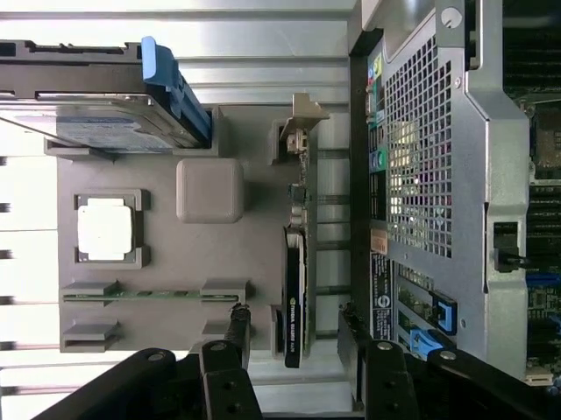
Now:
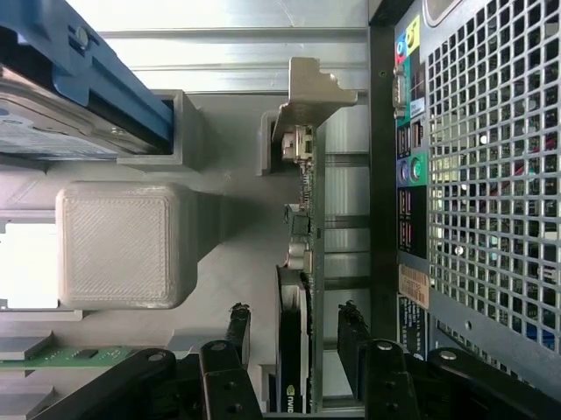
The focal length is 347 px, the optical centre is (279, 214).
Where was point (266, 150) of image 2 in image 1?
[275, 145]
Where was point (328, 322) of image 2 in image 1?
[320, 274]
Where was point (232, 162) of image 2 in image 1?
[249, 155]
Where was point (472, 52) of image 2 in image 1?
[410, 81]
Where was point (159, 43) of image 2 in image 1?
[196, 67]
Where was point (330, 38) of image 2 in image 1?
[321, 64]
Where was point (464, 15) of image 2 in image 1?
[405, 57]
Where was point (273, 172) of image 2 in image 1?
[279, 163]
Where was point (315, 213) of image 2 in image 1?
[309, 186]
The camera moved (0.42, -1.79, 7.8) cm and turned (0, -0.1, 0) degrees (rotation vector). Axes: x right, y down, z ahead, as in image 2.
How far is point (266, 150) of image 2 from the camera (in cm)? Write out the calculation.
In image 1: (275, 145)
Lens distortion: small
With the camera's turn undone = (275, 145) rotated by (0, 0.1, 0) degrees = (276, 145)
Shift in x = 276 - 266 = 10 px
Pixels from centre = 276 - 279 = -3 px
Depth = (focal length * move right - pixels from centre * move ahead) / shift = (347 * 0.42 - (-3) * 7.8) / 10 = (145.74 - (-23.4)) / 10 = 169.14 / 10 = 16.9 cm
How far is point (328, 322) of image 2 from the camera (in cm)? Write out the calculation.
In image 1: (320, 274)
Lens distortion: small
With the camera's turn undone = (320, 274) rotated by (0, 0.1, 0) degrees = (321, 274)
Shift in y = 274 - 322 = -48 px
Pixels from centre = 274 - 214 = 60 px
Depth = (focal length * move down - pixels from centre * move ahead) / shift = (347 * (-1.79) - 60 * 7.8) / (-48) = (-621.13 - 468) / (-48) = -1089.13 / (-48) = 22.7 cm
